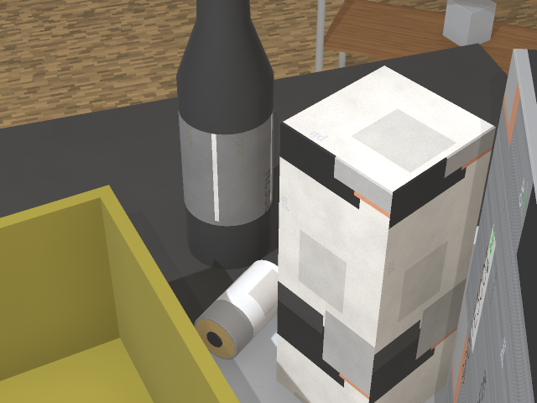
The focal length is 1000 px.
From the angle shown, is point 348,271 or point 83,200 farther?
point 83,200

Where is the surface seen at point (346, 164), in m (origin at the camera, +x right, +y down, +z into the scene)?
(0.035, -0.017, 0.454)

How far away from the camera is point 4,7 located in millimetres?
2673

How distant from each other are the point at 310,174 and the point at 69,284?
181 millimetres

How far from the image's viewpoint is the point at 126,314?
1.921 feet

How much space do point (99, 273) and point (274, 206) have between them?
0.18 metres

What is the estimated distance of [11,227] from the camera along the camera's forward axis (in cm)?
53.6

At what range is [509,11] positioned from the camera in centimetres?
267.3

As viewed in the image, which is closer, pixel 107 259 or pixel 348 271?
pixel 348 271

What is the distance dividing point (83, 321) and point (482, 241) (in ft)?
0.89

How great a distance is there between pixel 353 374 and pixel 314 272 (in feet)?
0.20

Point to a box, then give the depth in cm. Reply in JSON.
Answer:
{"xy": [375, 240], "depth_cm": 46.3}

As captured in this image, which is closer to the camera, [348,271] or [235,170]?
[348,271]

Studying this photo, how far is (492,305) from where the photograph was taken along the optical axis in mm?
400

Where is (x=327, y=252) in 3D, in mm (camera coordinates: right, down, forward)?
(30, 25, 498)

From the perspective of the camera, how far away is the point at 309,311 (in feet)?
1.76

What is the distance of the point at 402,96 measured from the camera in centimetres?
49.3

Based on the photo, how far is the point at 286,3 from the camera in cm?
269.7
